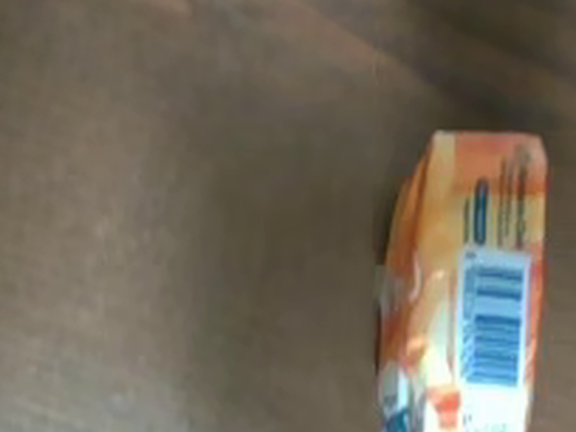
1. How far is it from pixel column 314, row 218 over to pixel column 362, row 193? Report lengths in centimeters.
Approx. 1.5 cm.
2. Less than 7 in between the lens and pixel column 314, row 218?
No.
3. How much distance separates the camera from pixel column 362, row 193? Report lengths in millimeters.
Approx. 254 mm.
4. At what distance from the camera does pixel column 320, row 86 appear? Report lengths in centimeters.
Approx. 26.0 cm.
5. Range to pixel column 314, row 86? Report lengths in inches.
Approx. 10.2 in.
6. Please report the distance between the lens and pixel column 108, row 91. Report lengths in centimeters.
Approx. 25.7 cm.
